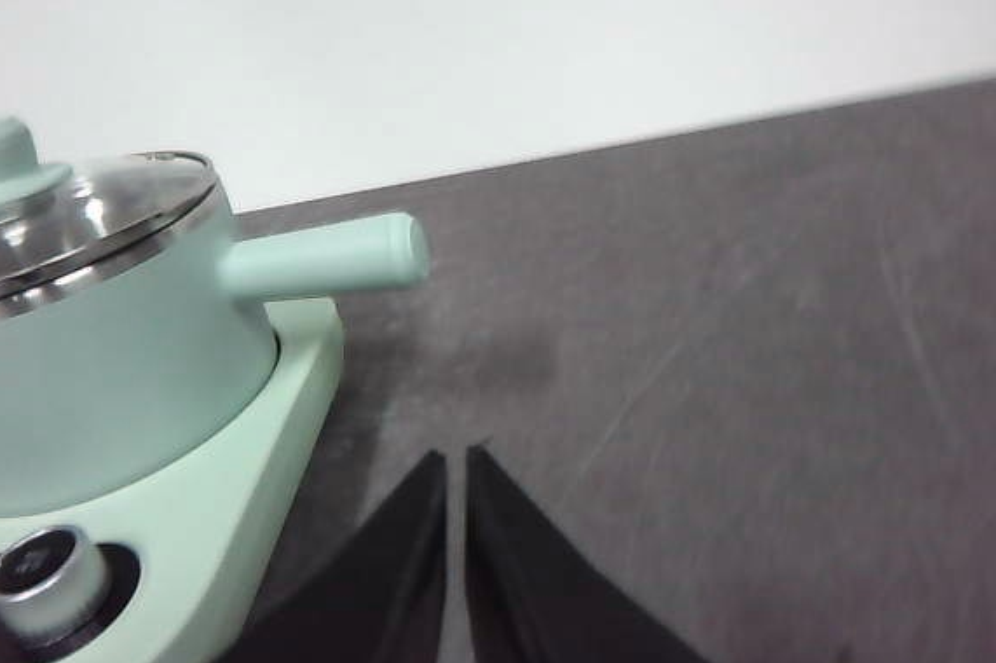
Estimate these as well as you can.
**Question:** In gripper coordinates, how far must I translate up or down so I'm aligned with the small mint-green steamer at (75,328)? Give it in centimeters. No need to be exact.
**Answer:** It's 4 cm down.

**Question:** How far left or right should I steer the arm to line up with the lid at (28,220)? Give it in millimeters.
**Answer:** Should be 161 mm left.

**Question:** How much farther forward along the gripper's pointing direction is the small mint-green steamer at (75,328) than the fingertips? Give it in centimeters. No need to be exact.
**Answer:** Roughly 15 cm.

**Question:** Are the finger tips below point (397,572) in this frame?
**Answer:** No.

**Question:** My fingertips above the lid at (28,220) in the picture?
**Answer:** No.

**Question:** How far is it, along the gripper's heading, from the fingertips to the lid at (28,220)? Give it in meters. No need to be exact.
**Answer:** 0.19 m more.

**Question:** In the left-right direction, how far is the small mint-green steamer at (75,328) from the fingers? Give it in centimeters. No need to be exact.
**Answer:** Something like 13 cm left.

